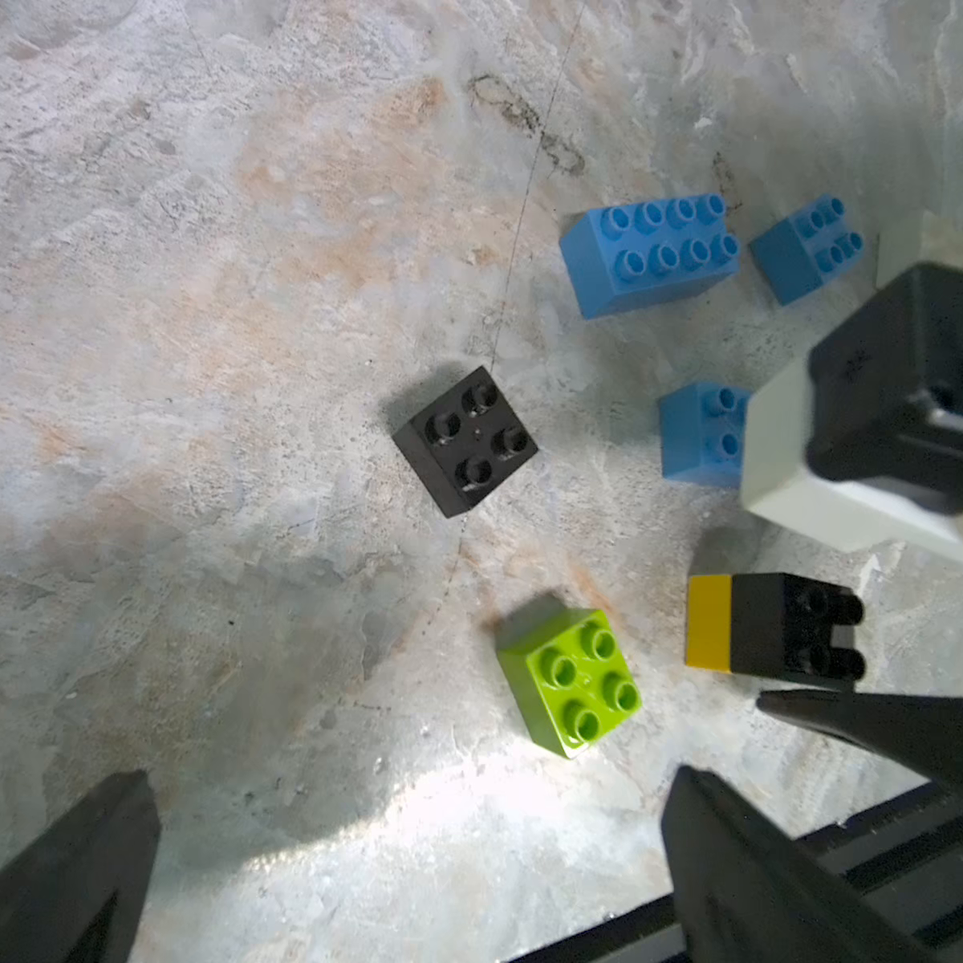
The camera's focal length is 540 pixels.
Suppose someone exchanges the positions of the long blue brick at (650, 249) and the black square brick at (467, 438); where would the long blue brick at (650, 249) sit relative to the black square brick at (467, 438) in the photo, left or right?
left
If the black square brick at (467, 438) and the long blue brick at (650, 249) swapped places, would the black square brick at (467, 438) end up farther right in the picture?
yes
From the camera's view, does the lime green brick at (567, 679) add to the count of things on the gripper's right side?
yes
